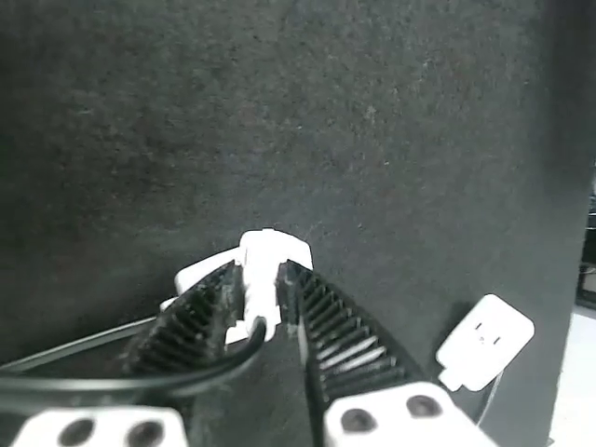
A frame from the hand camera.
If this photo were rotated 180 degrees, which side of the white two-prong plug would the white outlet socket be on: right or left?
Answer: left
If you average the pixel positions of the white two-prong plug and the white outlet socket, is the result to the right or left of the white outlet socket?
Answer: left
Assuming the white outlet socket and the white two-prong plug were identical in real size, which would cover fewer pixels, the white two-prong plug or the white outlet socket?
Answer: the white outlet socket
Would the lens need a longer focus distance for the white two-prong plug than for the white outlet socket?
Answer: no
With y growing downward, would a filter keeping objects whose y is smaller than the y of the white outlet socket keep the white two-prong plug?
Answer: yes
